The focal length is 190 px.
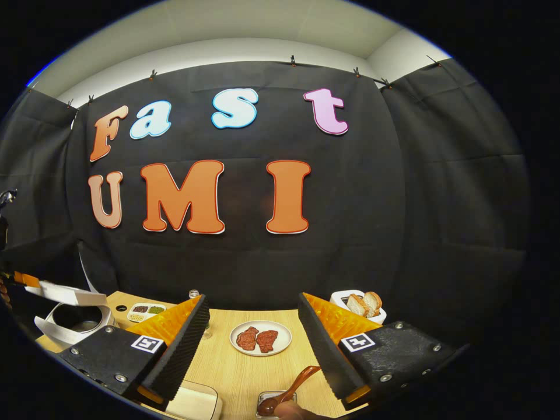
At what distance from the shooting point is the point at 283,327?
20.73 inches

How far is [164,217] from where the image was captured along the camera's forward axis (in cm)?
63.8

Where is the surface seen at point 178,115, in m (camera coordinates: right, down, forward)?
(-0.410, -0.466, 0.610)

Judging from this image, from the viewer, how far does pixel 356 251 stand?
2.417ft

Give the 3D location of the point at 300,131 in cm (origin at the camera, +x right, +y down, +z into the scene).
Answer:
(9.0, -35.4, 68.6)

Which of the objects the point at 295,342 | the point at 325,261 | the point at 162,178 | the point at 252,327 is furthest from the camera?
the point at 325,261

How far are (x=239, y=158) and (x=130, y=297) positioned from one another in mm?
909

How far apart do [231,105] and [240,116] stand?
7.9cm

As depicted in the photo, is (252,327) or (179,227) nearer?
(252,327)

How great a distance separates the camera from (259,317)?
618 mm

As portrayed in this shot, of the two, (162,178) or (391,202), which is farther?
(391,202)

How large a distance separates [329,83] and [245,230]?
0.899 meters

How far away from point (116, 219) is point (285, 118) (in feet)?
2.922

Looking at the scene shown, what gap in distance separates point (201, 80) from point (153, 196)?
0.662 m

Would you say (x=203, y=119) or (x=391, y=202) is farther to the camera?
(x=391, y=202)

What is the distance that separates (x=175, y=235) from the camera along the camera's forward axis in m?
0.644

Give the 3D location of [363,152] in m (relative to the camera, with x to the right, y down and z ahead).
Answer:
(0.374, -0.281, 0.726)

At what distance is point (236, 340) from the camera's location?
0.448m

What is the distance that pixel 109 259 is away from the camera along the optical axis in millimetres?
596

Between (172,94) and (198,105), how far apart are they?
0.180 metres

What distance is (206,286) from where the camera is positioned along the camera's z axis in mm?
673

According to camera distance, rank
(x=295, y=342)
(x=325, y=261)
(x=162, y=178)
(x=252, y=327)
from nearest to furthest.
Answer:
(x=295, y=342) → (x=252, y=327) → (x=162, y=178) → (x=325, y=261)

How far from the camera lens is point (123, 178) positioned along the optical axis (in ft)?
1.928
